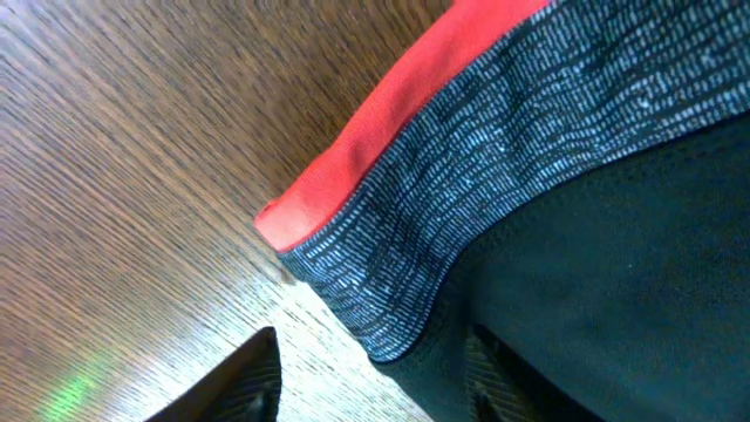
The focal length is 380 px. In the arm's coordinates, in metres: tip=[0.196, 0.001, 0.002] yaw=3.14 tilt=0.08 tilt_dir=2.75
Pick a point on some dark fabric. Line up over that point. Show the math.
Dark fabric: at (615, 74)
Going straight down, the gripper lands at: (372, 346)
Gap right in the picture: about 0.042 m
Gap up in the picture: about 0.066 m
Picture right, in the arm's axes = (cos(yaw), sin(yaw)) = (cos(3.14), sin(3.14)) = (-1.000, 0.002)
Picture up, in the arm's axes = (-sin(yaw), cos(yaw)) = (-0.002, -1.000)
Move = gap right * picture right + gap up * picture up = 0.042 * (-1.000, 0.002) + 0.066 * (-0.002, -1.000) = (-0.042, -0.066) m
Target = tip + move = (0.196, 0.001) + (-0.042, -0.066) = (0.154, -0.065) m
Length of the move = sqrt((-0.042)^2 + (-0.066)^2) = 0.078 m
Lined up already (within 0.02 m)? 0.078 >= 0.02, so no
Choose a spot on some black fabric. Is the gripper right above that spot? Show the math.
Black fabric: at (602, 279)
Going straight down, the gripper lands at: (372, 346)
Gap right in the picture: about 0.063 m
Gap up in the picture: about 0.012 m
Picture right, in the arm's axes = (cos(yaw), sin(yaw)) = (cos(3.14), sin(3.14)) = (-1.000, 0.002)
Picture up, in the arm's axes = (-sin(yaw), cos(yaw)) = (-0.002, -1.000)
Move = gap right * picture right + gap up * picture up = 0.063 * (-1.000, 0.002) + 0.012 * (-0.002, -1.000) = (-0.063, -0.012) m
Target = tip + move = (0.196, 0.001) + (-0.063, -0.012) = (0.133, -0.011) m
Length of the move = sqrt((-0.063)^2 + (-0.012)^2) = 0.064 m
Lined up (within 0.02 m)? 0.064 >= 0.02, so no
